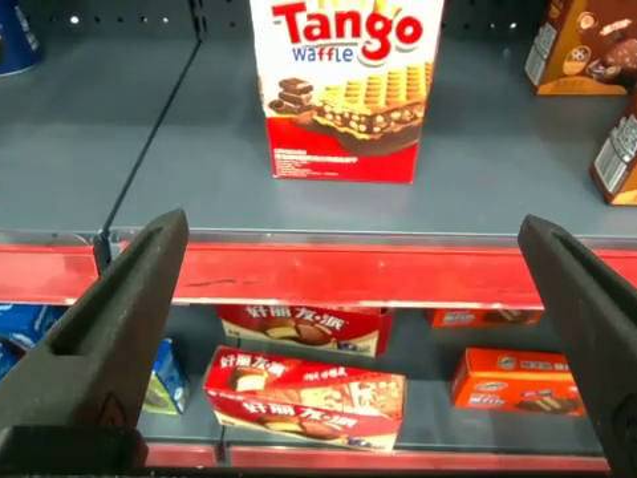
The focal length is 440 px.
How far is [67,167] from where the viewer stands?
1.095 feet

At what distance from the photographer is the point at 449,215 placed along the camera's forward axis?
0.999ft

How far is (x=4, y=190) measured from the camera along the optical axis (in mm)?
315

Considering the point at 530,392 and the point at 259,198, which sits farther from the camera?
the point at 530,392

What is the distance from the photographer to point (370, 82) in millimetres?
277

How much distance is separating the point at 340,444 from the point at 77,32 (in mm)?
599

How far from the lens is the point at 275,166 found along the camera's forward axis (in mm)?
320

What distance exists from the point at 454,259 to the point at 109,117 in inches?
12.30

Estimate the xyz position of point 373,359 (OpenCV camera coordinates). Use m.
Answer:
(0.087, 0.190, 0.684)

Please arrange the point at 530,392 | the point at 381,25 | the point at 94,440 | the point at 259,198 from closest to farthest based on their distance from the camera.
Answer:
1. the point at 94,440
2. the point at 381,25
3. the point at 259,198
4. the point at 530,392

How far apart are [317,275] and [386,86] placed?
0.436 ft

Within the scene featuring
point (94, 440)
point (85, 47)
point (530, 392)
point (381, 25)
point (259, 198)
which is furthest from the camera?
point (530, 392)

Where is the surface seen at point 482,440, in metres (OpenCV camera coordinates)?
(0.232, 0.285, 0.607)

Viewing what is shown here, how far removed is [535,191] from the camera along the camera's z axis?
1.047 feet

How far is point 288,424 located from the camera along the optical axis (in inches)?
22.51

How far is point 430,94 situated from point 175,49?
0.273 m

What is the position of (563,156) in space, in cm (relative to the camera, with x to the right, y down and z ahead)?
(19.8, -6.7, 34.5)

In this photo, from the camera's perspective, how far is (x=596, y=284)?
92mm

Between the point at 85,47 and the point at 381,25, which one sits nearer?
the point at 381,25

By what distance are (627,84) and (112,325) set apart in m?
0.479

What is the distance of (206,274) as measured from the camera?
11.65 inches

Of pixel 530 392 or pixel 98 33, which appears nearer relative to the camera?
pixel 98 33

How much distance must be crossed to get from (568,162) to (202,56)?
0.365 m
